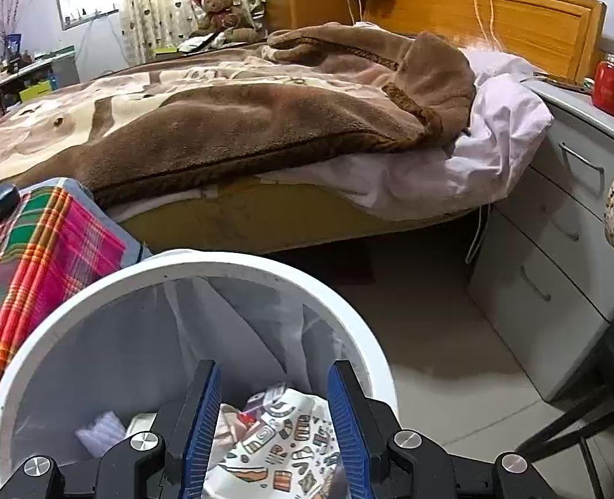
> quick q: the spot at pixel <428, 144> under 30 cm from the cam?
nope
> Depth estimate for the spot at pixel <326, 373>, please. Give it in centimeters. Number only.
23.9
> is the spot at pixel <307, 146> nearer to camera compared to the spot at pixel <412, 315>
yep
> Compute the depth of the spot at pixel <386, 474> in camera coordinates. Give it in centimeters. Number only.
6.8
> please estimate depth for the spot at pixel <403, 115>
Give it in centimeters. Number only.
61.5
